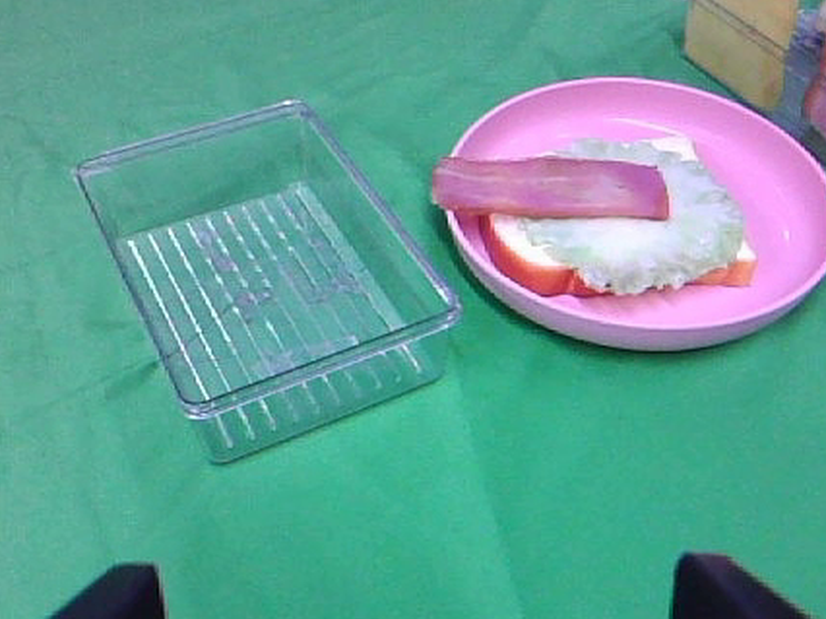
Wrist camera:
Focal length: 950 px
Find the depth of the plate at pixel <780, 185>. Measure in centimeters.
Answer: 54.3 cm
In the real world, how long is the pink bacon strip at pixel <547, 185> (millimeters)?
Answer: 124 mm
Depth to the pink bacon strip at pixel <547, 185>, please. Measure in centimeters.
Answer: 51.0 cm
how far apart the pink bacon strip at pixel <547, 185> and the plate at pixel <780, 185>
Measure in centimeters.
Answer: 14.0 cm
